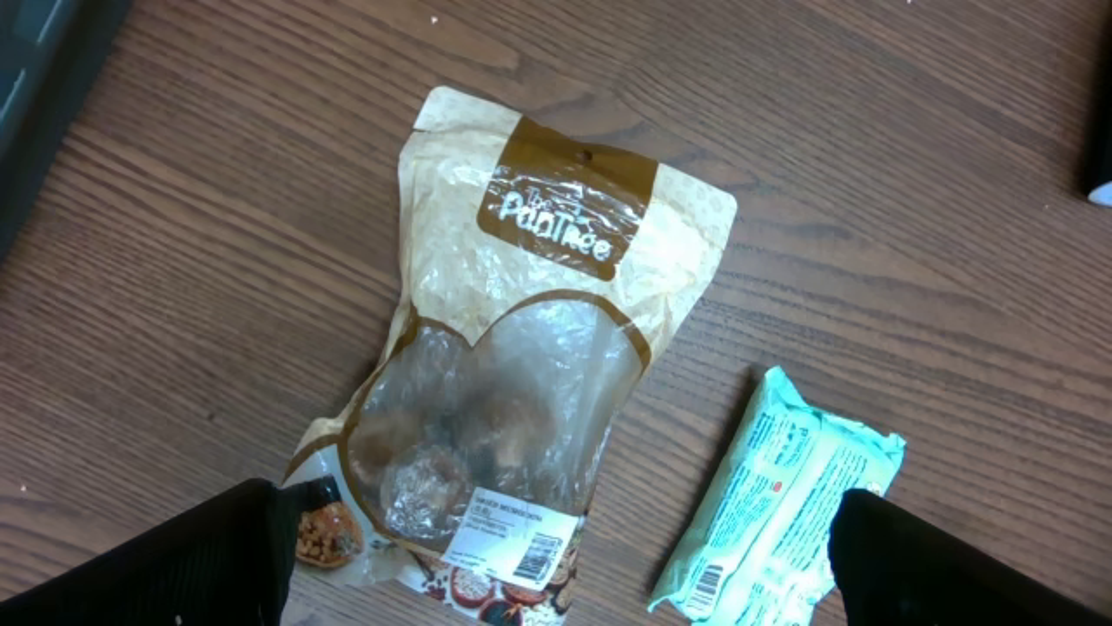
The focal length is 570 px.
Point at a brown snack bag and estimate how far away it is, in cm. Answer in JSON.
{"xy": [565, 235], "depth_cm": 25.2}
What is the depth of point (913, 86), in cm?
28.6
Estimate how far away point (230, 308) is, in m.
0.261
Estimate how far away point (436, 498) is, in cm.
22.7
